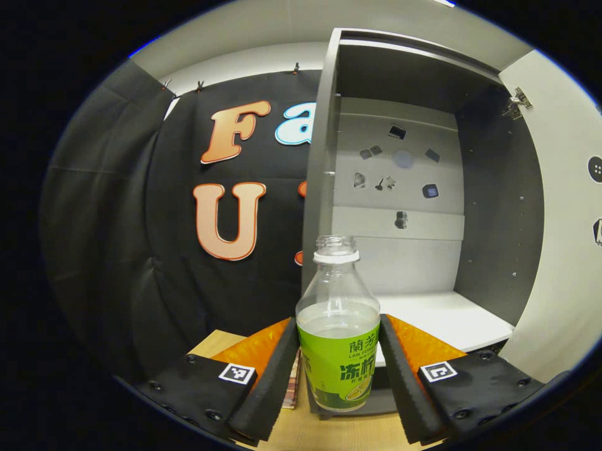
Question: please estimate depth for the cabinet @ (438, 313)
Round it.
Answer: Estimated at 31 centimetres.

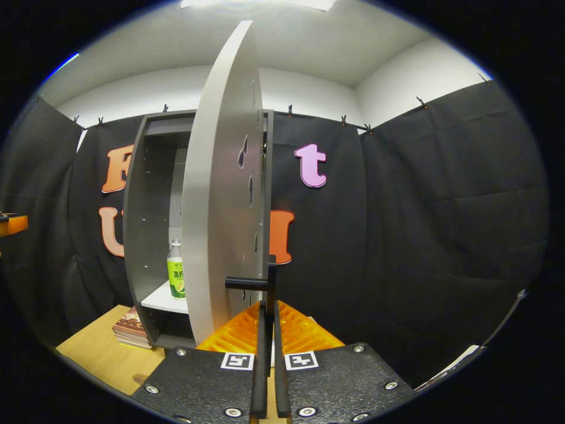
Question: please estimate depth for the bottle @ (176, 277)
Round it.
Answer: Estimated at 45 centimetres.

